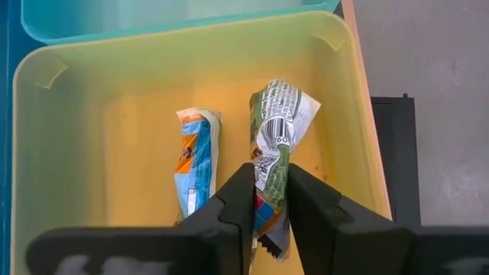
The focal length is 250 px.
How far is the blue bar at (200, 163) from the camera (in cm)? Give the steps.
Real span ≈ 2.6 cm
Edges: (178, 163), (217, 164)
Span in pixels = √((217 − 178)² + (164 − 163)²) = 39 px
Distance = focal length × real span ÷ span in pixels = 250 × 2.6 ÷ 39 = 16.7 cm
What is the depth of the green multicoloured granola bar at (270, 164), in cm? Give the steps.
Real span ≈ 6.2 cm
Edges: (254, 237), (289, 85)
Span in pixels = √((289 − 254)² + (237 − 85)²) = 156 px
Distance = focal length × real span ÷ span in pixels = 250 × 6.2 ÷ 156 = 9.9 cm
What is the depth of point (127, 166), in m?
0.192
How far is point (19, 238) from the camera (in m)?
0.125
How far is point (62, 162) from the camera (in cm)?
16.1
